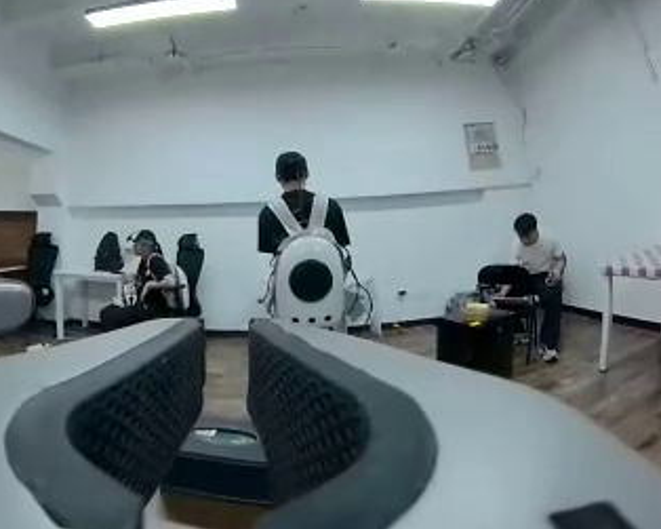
Depth estimate for point x=409, y=129, please. Tell me briefly.
Answer:
I'd say 12.6 feet.
Depth estimate for point x=43, y=310, please. Tell me briefly.
Answer:
I'd say 10.6 feet.
Depth estimate for point x=177, y=272, please. Tell me briefly.
Answer:
I'd say 9.8 feet.
Depth estimate for point x=434, y=148, please. Tell me briefly.
Answer:
I'd say 12.9 feet.
